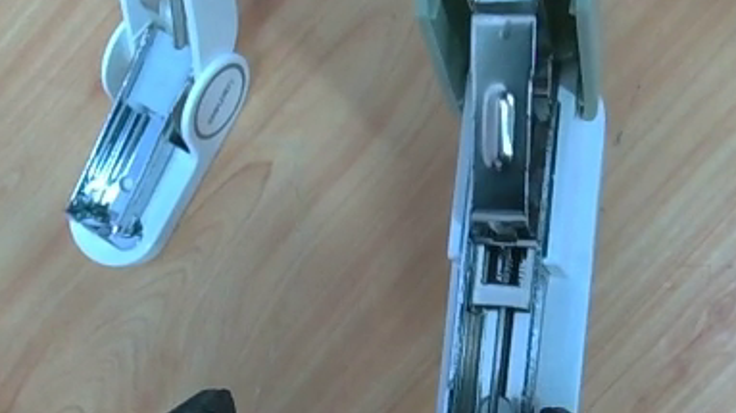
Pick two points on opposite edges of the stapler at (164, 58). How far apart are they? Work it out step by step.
Actual size ≈ 3.4 cm
Opposite edges: (105, 56), (245, 62)
Apparent size = √((245 − 105)² + (62 − 56)²) = 140 px
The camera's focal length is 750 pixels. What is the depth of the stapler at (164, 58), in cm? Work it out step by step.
Distance from the camera = focal length × actual size / apparent size = 750 × 3.4 / 140 = 18.2 cm
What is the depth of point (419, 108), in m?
0.195
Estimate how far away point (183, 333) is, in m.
0.208
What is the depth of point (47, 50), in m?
0.211
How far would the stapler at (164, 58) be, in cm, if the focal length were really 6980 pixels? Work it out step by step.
Distance from the camera = focal length × actual size / apparent size = 6980 × 3.4 / 140 = 169.5 cm
